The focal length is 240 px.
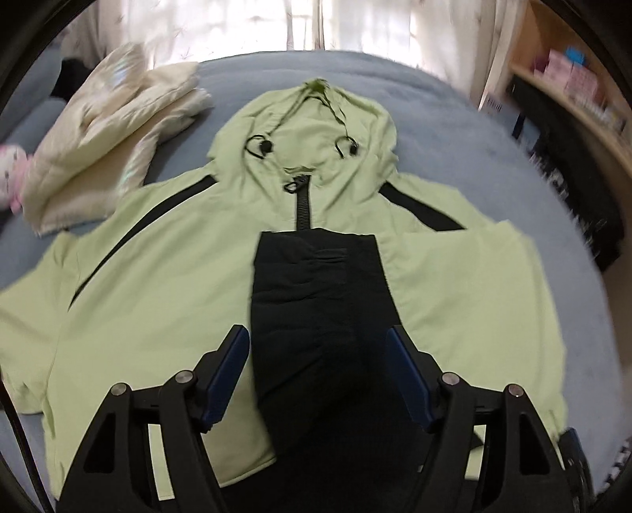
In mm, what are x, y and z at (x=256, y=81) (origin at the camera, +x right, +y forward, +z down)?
(-128, 401, -407)

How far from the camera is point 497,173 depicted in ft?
0.915

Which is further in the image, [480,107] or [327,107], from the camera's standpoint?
[480,107]

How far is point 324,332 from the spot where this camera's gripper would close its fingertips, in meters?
0.020

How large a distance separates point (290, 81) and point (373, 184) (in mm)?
381

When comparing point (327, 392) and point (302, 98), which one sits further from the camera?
point (302, 98)

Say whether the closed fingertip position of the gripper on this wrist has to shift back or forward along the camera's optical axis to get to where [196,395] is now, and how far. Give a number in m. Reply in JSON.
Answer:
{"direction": "back", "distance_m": 0.065}

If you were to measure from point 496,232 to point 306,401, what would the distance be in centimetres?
25.1

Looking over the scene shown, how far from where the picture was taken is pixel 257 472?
0.103m

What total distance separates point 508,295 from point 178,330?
0.907 feet

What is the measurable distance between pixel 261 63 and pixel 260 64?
2.7cm

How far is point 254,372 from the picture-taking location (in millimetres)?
137

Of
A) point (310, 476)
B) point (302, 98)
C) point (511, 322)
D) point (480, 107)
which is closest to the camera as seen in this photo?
point (310, 476)

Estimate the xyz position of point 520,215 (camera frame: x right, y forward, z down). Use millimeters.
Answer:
(279, 235, -72)

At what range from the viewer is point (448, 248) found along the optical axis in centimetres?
19.5

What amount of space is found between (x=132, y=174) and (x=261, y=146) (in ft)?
0.508

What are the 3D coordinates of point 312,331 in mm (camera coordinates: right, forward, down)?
(-1, 149, 40)

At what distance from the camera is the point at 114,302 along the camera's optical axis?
149mm

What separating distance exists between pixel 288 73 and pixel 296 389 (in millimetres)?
616

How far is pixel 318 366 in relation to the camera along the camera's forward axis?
0.138m

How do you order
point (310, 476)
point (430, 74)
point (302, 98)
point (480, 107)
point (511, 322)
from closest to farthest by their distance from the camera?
1. point (310, 476)
2. point (511, 322)
3. point (302, 98)
4. point (480, 107)
5. point (430, 74)

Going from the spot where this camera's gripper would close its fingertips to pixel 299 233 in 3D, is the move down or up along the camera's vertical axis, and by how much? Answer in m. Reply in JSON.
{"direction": "up", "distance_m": 0.061}

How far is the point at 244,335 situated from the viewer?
10.5 centimetres

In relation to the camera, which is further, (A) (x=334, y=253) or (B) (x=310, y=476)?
(A) (x=334, y=253)

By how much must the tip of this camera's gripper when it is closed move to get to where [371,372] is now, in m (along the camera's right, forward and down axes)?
(0.034, 0.005, 0.029)

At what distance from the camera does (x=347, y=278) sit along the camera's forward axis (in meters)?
0.164

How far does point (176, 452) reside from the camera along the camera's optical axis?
4.1 cm
